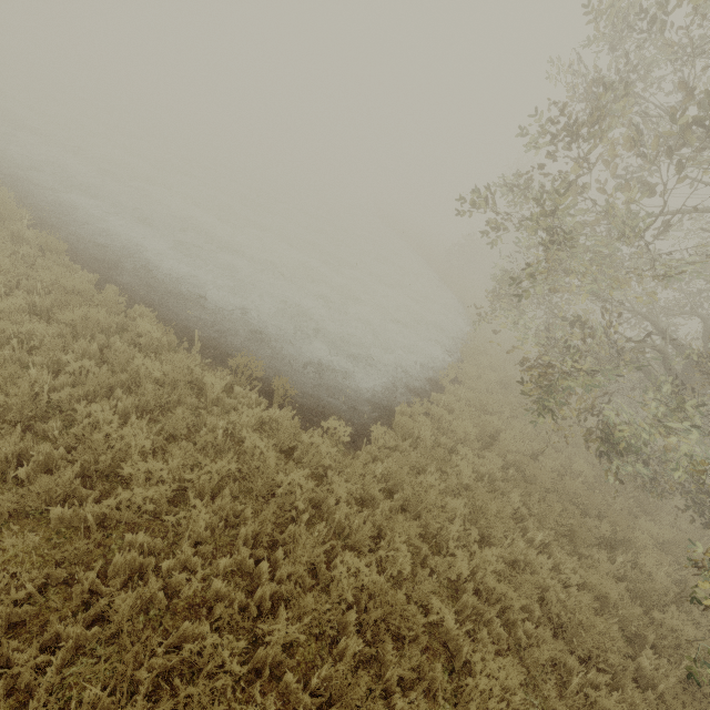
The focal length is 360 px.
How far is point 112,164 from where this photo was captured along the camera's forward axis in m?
17.1

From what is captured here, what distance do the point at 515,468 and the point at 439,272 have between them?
22.2 m

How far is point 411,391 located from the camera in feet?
33.0

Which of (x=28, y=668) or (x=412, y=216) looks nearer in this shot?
(x=28, y=668)

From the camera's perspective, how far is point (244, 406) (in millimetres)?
5852

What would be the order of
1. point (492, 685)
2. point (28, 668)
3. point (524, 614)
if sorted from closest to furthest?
point (28, 668) < point (492, 685) < point (524, 614)

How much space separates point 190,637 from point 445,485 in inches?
185

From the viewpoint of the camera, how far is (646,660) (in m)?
5.30

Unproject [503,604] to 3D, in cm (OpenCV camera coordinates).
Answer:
(212, 356, 507)

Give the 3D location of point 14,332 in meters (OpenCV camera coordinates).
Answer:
(-5.40, -0.36, 5.64)

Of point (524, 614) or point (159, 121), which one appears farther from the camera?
point (159, 121)

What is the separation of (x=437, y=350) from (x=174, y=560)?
11.7m

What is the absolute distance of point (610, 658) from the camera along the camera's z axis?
5129mm

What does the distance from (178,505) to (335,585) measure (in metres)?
2.26

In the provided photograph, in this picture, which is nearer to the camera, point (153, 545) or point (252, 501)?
point (153, 545)

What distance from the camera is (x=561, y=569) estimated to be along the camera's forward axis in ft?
20.2

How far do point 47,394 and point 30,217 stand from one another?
244 inches

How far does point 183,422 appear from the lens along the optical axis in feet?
18.1

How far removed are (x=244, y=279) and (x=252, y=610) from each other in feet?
33.7

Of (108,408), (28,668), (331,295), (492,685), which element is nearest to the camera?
(28,668)

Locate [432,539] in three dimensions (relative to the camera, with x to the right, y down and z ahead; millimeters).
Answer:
(1282, 3071, 5902)

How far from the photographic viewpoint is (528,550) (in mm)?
6066
